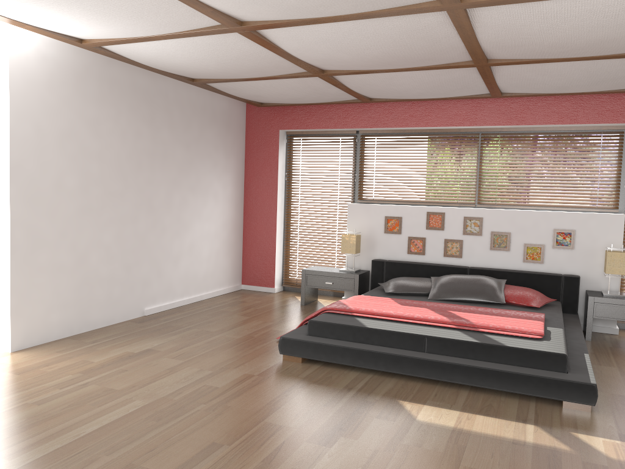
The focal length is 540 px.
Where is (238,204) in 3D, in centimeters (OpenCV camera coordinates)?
(-96, -39, 707)

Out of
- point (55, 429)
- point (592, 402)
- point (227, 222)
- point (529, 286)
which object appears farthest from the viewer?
point (227, 222)

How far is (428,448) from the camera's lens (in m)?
2.79

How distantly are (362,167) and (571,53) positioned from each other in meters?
3.13

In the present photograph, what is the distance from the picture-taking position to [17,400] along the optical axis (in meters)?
3.22

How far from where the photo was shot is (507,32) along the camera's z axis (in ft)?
11.2

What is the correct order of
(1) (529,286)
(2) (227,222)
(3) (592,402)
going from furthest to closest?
(2) (227,222) → (1) (529,286) → (3) (592,402)

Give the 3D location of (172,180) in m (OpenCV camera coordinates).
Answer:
(-1.50, -0.58, 5.79)

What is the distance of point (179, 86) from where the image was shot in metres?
5.81

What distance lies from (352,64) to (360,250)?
263 cm

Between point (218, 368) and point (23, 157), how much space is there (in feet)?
7.22

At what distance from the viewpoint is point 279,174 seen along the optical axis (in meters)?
6.99

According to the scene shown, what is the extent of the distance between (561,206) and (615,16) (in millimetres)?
3066

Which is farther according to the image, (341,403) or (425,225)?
(425,225)

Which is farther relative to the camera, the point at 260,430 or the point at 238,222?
the point at 238,222

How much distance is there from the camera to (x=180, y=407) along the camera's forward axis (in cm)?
321

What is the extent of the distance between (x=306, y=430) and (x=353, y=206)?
150 inches

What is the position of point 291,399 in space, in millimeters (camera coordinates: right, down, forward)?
(-132, 1033, 3399)

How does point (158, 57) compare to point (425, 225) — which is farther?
point (425, 225)

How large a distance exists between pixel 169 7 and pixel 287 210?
4.08m

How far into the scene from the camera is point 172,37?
12.6 ft

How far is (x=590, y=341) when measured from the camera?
509cm

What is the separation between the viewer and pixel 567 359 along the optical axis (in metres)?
3.50
